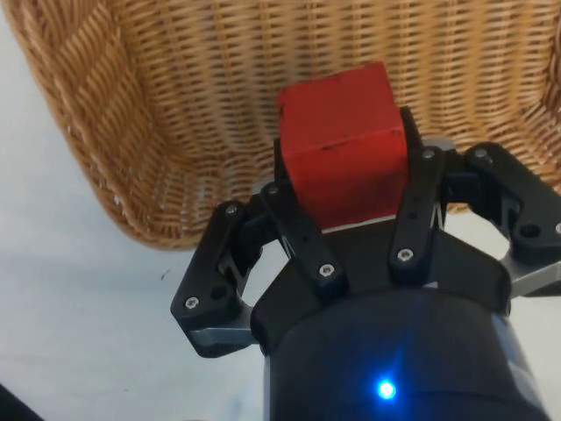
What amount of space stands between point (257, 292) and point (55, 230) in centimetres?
17.4

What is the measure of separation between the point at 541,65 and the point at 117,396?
20.98 inches

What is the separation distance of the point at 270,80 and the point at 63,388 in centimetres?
44.9

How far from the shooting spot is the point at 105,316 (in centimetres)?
49.7

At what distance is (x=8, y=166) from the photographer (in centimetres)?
36.9

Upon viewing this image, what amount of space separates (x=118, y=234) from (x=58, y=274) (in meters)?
0.076

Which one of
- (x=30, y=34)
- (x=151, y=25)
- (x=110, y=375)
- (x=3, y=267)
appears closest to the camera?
(x=30, y=34)

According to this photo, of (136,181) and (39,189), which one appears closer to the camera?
(136,181)

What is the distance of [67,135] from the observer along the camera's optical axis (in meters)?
0.274

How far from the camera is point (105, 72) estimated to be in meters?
0.284

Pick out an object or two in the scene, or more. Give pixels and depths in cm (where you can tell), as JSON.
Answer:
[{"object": "basket", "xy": [132, 139], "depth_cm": 31.3}, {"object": "cube", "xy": [343, 154]}]

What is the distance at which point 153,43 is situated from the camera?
296 millimetres

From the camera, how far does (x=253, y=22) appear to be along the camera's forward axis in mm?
289

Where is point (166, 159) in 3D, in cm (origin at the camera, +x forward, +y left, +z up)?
(34.5, 7.5, 3.9)

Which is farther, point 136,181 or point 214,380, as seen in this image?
point 214,380

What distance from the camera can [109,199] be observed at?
12.04 inches

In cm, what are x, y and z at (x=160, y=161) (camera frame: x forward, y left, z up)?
(33.8, 7.7, 3.7)

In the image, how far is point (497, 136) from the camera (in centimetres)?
33.8
